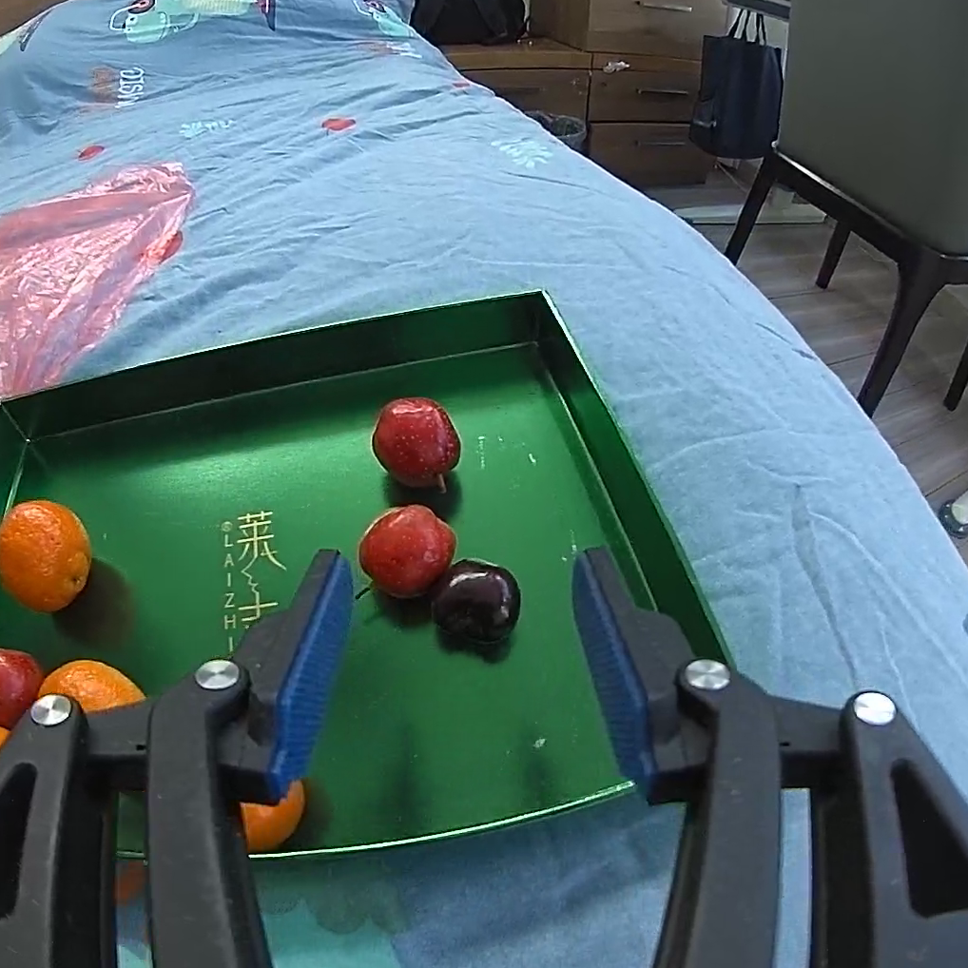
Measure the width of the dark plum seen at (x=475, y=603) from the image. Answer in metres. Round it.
I'd estimate 0.03 metres.

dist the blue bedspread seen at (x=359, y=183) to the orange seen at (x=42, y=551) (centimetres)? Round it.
I'd say 39 centimetres.

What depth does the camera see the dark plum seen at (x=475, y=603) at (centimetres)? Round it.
It's about 18 centimetres away.

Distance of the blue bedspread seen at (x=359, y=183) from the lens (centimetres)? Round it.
The blue bedspread seen at (x=359, y=183) sits about 47 centimetres away.

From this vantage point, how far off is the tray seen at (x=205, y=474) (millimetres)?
Estimated at 247 millimetres.

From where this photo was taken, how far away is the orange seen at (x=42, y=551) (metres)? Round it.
The camera is 0.18 metres from the orange seen at (x=42, y=551).

